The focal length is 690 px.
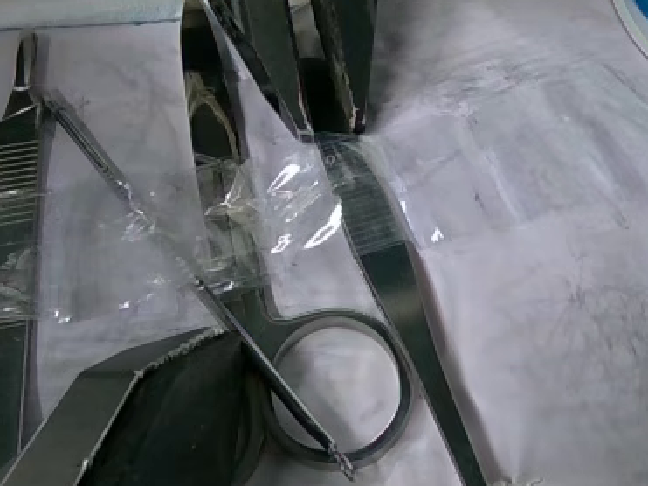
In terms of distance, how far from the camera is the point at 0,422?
97 mm

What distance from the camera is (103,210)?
127mm

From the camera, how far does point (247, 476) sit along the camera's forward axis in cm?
9.3

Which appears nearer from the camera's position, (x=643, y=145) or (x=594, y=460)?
(x=594, y=460)

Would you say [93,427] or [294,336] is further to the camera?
[294,336]

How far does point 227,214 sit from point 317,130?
0.080 feet

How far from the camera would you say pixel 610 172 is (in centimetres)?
11.8

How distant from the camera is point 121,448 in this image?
6.5cm

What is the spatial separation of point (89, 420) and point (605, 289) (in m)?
0.077

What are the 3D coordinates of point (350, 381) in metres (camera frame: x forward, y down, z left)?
(0.101, 0.021, -0.004)

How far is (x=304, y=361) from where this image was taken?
104mm

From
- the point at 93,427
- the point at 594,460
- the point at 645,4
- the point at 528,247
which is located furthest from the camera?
the point at 645,4

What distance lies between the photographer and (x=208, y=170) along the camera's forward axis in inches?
5.12

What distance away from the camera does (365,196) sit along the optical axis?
0.393 ft

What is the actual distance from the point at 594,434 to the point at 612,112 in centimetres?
6.7

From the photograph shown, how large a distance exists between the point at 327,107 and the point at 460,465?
0.246 ft

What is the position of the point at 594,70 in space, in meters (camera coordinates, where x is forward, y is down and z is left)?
(0.139, -0.035, -0.056)

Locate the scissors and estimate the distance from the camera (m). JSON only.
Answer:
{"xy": [336, 401], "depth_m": 0.100}
